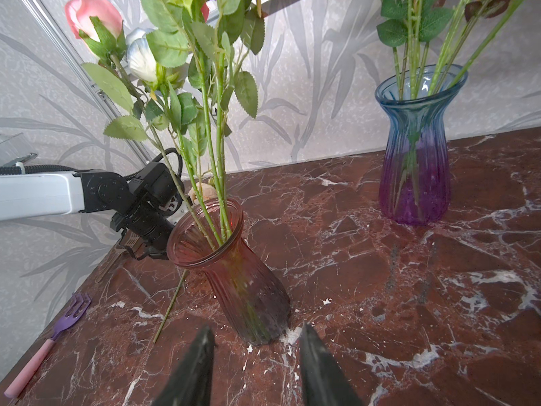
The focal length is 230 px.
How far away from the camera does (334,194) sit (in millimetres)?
552

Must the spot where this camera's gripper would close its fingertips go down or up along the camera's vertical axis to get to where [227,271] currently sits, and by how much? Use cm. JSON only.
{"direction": "down", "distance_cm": 2.2}

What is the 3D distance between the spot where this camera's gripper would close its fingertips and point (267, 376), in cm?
30.0

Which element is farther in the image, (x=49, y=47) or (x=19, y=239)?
(x=49, y=47)

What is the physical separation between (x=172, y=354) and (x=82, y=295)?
1.320 ft

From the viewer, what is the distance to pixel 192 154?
0.919ft

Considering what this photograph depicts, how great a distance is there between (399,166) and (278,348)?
1.088 ft

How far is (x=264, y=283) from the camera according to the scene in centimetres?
31.3

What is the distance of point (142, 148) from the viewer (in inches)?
34.58

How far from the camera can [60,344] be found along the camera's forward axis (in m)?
0.496

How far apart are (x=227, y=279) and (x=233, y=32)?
0.771ft

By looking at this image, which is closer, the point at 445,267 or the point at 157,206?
the point at 445,267

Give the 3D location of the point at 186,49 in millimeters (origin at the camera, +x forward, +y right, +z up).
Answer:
(229, -87, 146)

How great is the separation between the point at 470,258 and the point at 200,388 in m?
0.433

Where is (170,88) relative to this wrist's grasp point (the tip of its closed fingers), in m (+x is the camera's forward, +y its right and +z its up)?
(0.163, -0.107, 0.175)

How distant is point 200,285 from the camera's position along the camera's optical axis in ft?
1.605

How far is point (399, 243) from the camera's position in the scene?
0.414m

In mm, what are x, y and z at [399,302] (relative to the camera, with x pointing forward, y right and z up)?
(349, 187, -137)

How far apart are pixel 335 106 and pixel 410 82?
0.286m

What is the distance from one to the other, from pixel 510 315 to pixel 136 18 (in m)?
0.920

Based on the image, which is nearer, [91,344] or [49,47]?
[91,344]

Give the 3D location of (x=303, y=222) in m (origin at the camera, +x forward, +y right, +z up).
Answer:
(0.525, 0.071, -0.041)

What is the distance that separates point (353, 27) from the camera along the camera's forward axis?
1.645 ft

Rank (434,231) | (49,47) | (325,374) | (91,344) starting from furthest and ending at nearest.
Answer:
(49,47)
(91,344)
(434,231)
(325,374)

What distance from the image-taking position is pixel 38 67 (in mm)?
620

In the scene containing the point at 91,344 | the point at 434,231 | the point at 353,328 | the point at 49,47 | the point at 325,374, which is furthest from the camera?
the point at 49,47

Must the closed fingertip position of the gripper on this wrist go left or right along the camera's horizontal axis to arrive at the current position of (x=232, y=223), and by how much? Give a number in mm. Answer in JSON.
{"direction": "left", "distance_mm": 42}
